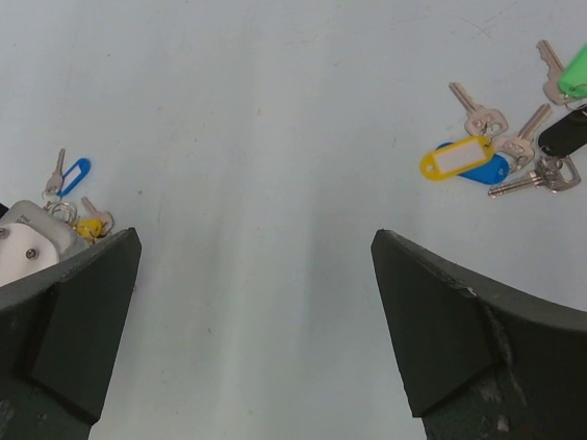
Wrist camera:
Input: With x counting up from the image's left edge, would assigning the yellow-capped key located at <469, 153>'s x to the green-capped key located at <571, 83> by mistake give an x that is too small or too large?
Output: too small
Input: Would you need to add to the silver key located at <486, 122>'s x-coordinate to reach the centre's x?
Output: no
Input: Mirror the photo across its vertical centre line. From the yellow-capped key located at <469, 153>, which way is the green-capped key located at <571, 83> now, left or right?
Output: left
Input: To centre the silver key located at <486, 122> in the photo, should the silver key located at <486, 122> be slid left or right, as seen from the camera?
Output: left
Input: Which of the green-capped key located at <571, 83> or the yellow-capped key located at <469, 153> sits with a smaller gap to the image's upper border?
Output: the green-capped key
